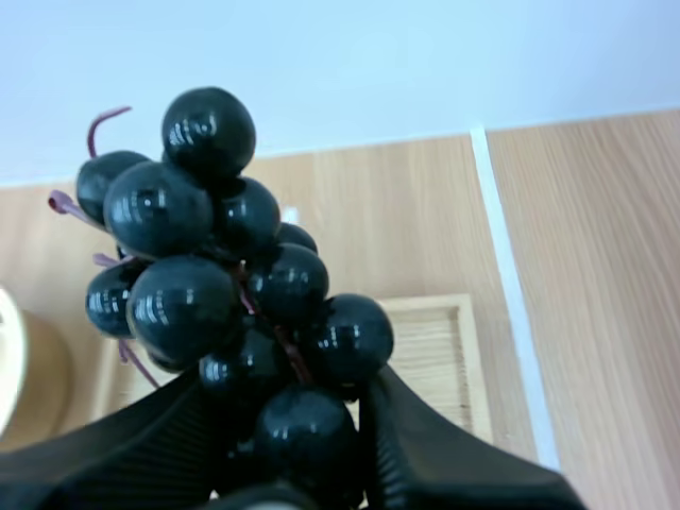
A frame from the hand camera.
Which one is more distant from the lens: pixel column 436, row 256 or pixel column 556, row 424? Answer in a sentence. That's pixel column 436, row 256.
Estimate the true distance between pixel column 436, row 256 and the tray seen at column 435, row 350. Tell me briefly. About 73 mm apart.
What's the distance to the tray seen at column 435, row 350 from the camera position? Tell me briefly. Approximately 279 mm.
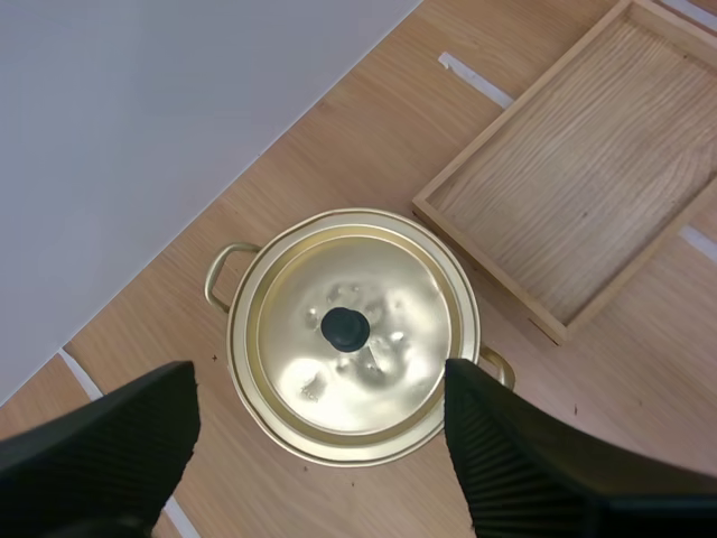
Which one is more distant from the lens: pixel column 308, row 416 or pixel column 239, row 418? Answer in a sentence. That's pixel column 239, row 418.
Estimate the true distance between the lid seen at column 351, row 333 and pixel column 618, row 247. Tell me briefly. About 222 mm apart.
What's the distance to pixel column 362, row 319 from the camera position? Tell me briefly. Approximately 273 mm.
